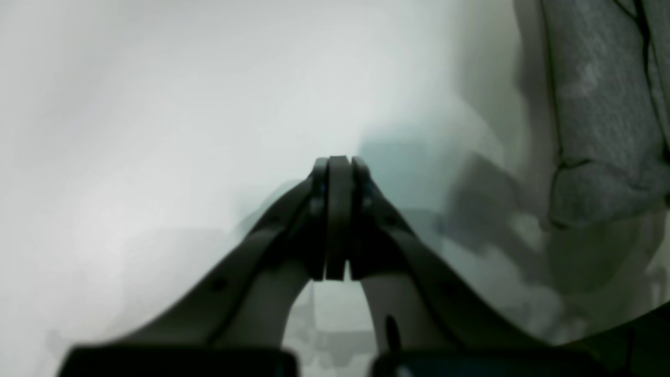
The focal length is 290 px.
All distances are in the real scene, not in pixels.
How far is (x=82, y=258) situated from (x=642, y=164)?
0.295 meters

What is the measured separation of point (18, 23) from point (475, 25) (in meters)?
0.226

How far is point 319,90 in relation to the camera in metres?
0.147

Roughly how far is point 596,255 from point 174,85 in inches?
10.34

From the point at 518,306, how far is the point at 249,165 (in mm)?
177

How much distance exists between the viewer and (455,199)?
16.2cm

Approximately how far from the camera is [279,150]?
0.146 meters

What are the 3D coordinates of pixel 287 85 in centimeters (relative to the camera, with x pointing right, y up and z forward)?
(-2.7, 5.4, 14.5)

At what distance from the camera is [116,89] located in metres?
0.134

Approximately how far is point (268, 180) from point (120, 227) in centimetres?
7.5

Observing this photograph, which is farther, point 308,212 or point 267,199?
point 267,199

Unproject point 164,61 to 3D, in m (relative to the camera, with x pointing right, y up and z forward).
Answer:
(-0.085, 0.063, 0.137)

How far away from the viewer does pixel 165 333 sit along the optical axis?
51 mm

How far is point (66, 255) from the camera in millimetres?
134

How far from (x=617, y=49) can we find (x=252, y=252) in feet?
0.682

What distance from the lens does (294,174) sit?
14.8 cm

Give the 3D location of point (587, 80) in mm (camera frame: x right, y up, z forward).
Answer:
(131, 59, 149)

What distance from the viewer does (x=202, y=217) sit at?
14.3 centimetres

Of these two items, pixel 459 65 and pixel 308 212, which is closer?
pixel 308 212

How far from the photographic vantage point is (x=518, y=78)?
16.4 centimetres
